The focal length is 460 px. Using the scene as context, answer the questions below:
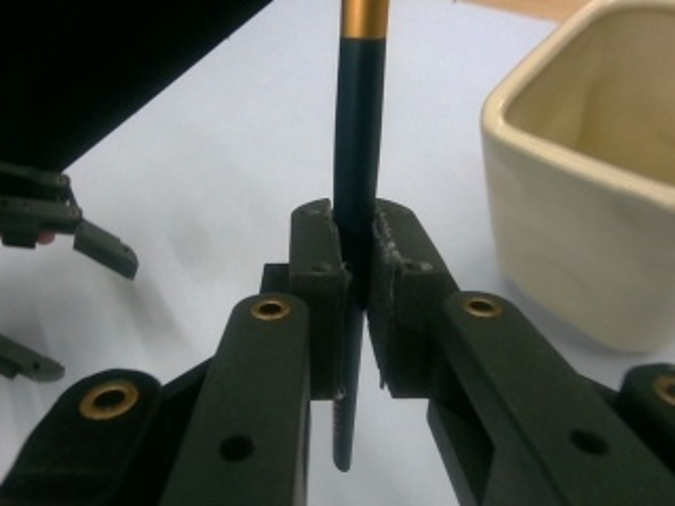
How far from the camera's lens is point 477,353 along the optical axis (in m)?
0.065

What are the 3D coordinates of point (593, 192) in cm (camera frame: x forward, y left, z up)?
(13.3, -7.3, 1.7)

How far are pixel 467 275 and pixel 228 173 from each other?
8.15 inches

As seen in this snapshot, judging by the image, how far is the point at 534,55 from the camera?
16.7 cm

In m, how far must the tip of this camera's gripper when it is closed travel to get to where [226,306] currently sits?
0.194

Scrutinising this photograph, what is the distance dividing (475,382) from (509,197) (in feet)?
0.393

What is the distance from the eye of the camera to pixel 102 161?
0.433 m

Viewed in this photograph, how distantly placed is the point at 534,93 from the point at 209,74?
363mm

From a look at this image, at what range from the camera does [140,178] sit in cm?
39.8

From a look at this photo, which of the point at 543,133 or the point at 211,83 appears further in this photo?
the point at 211,83

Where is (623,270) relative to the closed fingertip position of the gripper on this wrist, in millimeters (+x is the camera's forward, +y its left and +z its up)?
(38, -88, 1)

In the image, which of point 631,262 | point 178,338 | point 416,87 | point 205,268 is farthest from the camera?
point 416,87

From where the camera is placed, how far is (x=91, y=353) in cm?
30.7

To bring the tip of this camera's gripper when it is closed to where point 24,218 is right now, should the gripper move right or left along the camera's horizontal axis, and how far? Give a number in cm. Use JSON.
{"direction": "left", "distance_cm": 17.3}

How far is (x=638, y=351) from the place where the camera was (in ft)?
0.638

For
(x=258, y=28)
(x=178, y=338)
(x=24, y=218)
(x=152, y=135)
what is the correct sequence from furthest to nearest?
(x=258, y=28)
(x=152, y=135)
(x=178, y=338)
(x=24, y=218)

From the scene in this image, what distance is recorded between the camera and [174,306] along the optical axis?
305mm

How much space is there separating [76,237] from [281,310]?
22.3 centimetres

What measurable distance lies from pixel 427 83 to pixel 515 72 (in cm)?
18.6

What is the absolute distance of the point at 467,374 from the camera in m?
0.067

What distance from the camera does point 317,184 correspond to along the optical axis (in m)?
0.321

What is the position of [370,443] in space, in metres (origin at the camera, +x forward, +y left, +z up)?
(0.216, -0.015, -0.090)

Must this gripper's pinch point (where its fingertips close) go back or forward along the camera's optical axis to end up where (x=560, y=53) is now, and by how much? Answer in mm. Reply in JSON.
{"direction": "forward", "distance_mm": 57}

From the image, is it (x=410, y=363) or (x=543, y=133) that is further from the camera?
(x=543, y=133)

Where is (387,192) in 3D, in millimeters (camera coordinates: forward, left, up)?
(297, -31, 39)

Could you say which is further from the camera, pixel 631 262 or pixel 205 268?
pixel 205 268

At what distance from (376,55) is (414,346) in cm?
5.5
